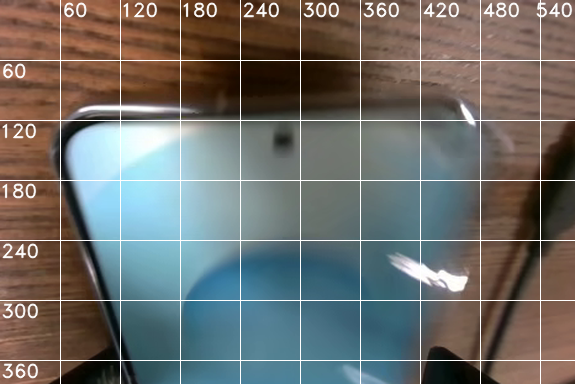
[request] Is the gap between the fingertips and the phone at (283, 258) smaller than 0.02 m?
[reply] Nope
